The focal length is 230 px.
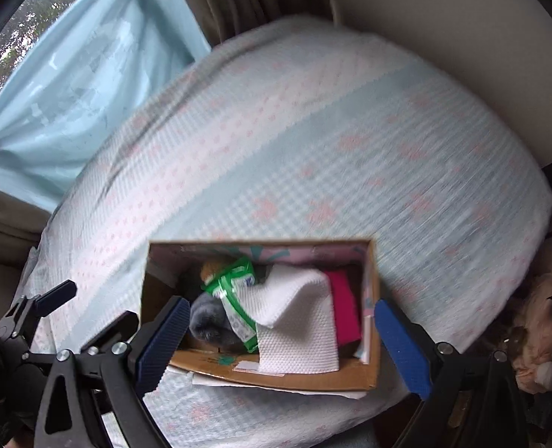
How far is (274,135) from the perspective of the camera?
17.34 inches

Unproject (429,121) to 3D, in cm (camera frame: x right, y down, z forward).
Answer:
(31.3, -21.7, 35.9)

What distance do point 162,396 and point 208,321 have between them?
249 millimetres

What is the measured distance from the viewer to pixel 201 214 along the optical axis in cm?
42.4

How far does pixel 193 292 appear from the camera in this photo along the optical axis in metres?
0.357

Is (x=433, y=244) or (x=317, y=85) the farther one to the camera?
(x=317, y=85)

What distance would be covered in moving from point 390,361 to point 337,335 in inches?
4.15

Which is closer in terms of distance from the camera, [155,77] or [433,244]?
[433,244]

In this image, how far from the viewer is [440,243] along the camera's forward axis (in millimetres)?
286

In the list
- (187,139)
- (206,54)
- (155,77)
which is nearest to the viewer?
(187,139)

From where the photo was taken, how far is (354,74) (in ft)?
1.471

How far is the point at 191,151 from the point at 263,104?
0.645 ft

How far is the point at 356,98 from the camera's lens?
421 mm

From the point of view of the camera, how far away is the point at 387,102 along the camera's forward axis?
1.308 feet

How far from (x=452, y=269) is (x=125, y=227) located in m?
0.672

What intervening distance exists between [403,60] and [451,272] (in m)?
0.558

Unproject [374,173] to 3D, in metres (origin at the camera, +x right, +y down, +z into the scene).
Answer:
(0.166, -0.087, 0.358)

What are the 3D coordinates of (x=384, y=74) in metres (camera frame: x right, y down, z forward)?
(0.262, -0.371, 0.429)

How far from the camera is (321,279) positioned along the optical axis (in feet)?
0.847

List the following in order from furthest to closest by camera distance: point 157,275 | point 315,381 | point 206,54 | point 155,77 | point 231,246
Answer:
point 155,77 → point 206,54 → point 157,275 → point 231,246 → point 315,381

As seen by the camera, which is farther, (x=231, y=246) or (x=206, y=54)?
(x=206, y=54)

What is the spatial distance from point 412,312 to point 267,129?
0.426 meters

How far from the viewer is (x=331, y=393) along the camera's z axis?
0.600 feet
